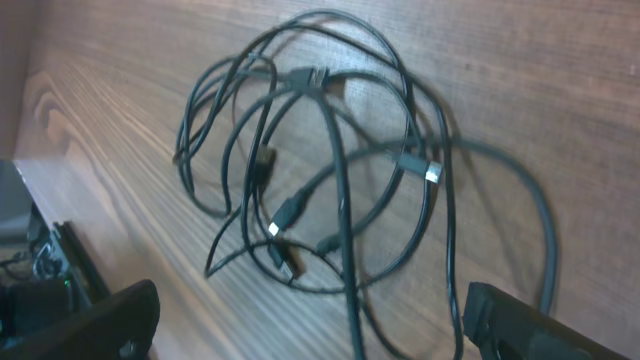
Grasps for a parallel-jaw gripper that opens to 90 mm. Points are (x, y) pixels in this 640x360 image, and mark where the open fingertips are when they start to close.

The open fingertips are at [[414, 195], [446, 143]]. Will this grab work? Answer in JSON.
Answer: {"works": true}

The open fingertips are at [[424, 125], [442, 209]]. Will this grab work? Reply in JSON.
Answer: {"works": true}

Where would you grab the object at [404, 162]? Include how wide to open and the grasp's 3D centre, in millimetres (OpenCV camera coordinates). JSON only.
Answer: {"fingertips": [[413, 194], [436, 140]], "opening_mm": 31, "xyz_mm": [59, -6, 177]}

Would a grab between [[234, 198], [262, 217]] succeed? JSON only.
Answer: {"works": true}

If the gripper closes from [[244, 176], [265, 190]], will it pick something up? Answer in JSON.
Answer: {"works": true}

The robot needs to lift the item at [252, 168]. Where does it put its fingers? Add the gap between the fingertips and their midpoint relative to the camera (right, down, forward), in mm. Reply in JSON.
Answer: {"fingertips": [[242, 172], [265, 194]], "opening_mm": 32, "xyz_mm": [-50, 3, 258]}

